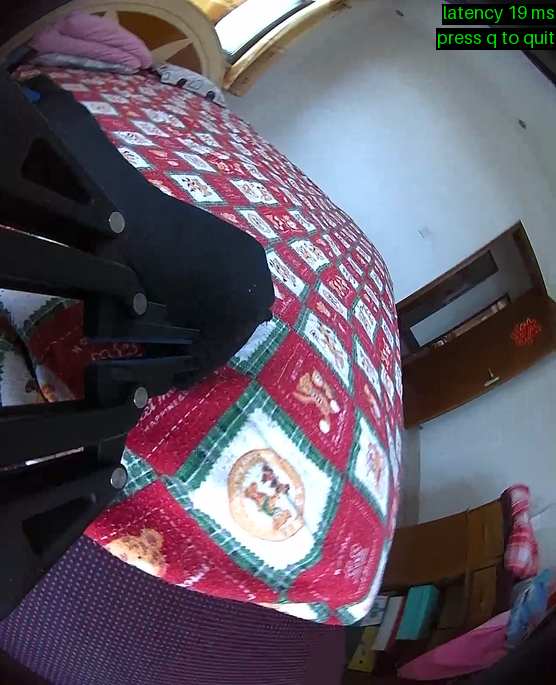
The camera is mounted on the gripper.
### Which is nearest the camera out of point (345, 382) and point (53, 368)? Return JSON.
{"value": "point (53, 368)"}

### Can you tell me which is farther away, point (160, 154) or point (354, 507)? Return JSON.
{"value": "point (160, 154)"}

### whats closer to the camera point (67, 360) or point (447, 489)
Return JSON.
{"value": "point (67, 360)"}

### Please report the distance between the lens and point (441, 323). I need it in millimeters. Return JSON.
{"value_mm": 3470}

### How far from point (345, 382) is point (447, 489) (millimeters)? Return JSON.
{"value_mm": 1901}

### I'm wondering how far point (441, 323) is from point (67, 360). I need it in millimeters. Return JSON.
{"value_mm": 4508}

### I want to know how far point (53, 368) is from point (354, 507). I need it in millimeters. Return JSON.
{"value_mm": 199}

